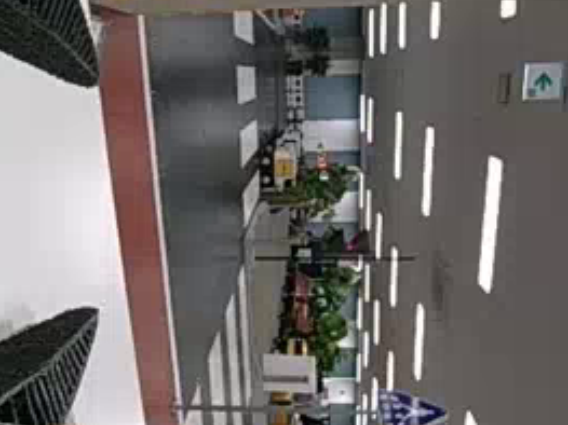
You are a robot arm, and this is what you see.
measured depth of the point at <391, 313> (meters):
8.74
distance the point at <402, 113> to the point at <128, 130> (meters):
6.65
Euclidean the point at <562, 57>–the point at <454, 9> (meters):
2.65
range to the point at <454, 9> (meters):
5.34
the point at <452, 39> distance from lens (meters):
5.45
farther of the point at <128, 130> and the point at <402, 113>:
point at <402, 113>
